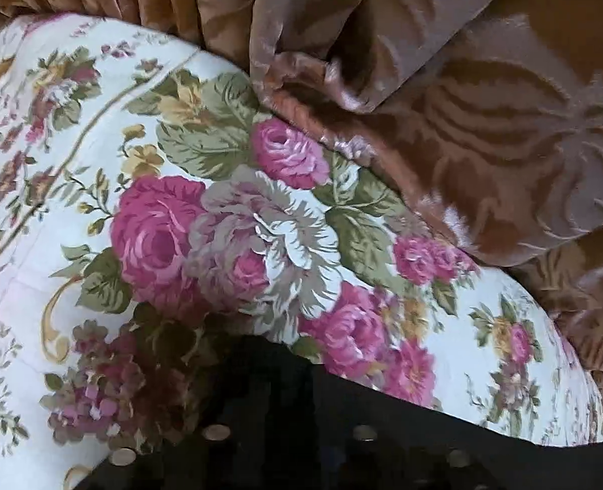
- Find a brown patterned curtain. Give the pixel, then the depth in inches. (Use 'unknown' if it's out of view.)
- (x=522, y=107), 4.8 in
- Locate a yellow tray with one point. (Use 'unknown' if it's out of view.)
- unknown
- what is distance of pixel (x=343, y=347) to the camera
- Looks like 5.1 in.
- Work out how far pixel (x=210, y=126) is from the camera's viewpoint.
- About 5.8 in from the camera.
- Find a quilt. Give the pixel, then the depth in inches. (Use 'unknown' if it's out of view.)
- (x=45, y=202), 4.1 in
